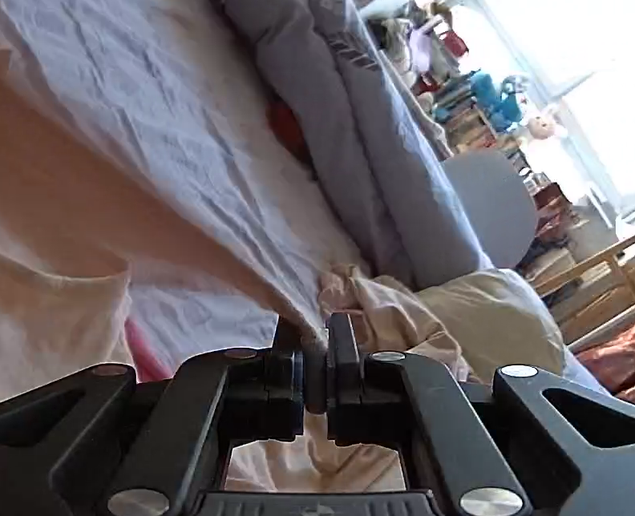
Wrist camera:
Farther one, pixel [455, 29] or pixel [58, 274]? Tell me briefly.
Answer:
Probably pixel [455, 29].
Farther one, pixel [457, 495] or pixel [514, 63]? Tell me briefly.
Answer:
Probably pixel [514, 63].
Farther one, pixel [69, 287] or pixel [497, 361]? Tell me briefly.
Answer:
Probably pixel [497, 361].
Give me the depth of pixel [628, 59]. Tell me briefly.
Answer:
About 252.9 cm.
